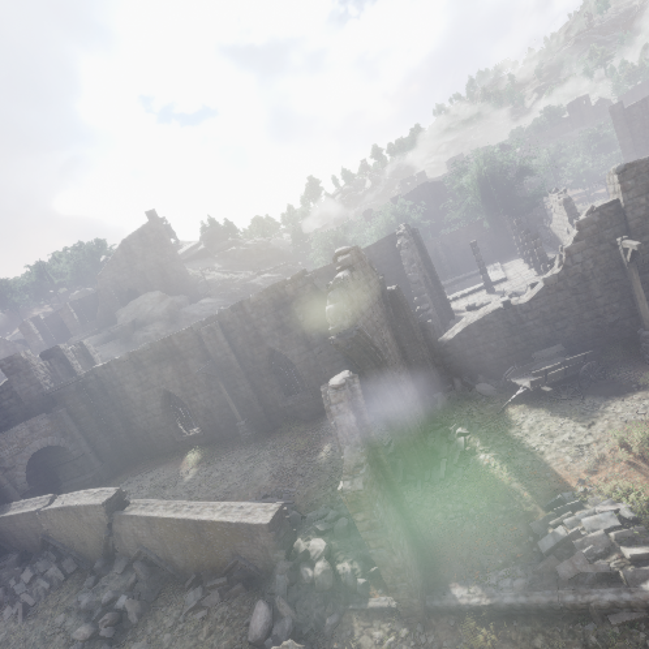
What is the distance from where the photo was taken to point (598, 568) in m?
8.10

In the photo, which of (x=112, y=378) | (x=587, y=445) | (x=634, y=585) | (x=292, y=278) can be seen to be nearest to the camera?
(x=634, y=585)

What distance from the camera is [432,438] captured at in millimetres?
14159

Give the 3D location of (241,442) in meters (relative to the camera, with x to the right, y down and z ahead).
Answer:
(-4.33, 6.32, 22.16)

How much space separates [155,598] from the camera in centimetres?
1367

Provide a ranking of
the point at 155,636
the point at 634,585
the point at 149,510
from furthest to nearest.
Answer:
the point at 149,510, the point at 155,636, the point at 634,585

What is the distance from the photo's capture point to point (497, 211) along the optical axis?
44367 mm

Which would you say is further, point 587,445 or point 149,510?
point 149,510

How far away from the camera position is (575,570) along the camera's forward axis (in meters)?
8.43

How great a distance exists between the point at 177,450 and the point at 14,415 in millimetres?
9615

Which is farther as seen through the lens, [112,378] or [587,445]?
[112,378]

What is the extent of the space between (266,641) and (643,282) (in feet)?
58.4

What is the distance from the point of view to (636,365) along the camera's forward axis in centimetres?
1484

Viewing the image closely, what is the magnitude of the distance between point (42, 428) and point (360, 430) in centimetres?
2173

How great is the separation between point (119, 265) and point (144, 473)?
132 ft

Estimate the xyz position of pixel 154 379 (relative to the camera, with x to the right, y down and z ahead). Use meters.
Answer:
(-9.72, 3.29, 24.72)

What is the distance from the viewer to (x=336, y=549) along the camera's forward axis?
11.9 metres

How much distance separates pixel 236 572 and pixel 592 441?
37.8 feet

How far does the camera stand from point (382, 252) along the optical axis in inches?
1117

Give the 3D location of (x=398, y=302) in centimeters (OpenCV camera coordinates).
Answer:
(319, -87, 1774)

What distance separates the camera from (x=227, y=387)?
22.0m

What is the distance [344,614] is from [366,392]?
36.8 ft

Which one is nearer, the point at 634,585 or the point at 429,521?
the point at 634,585
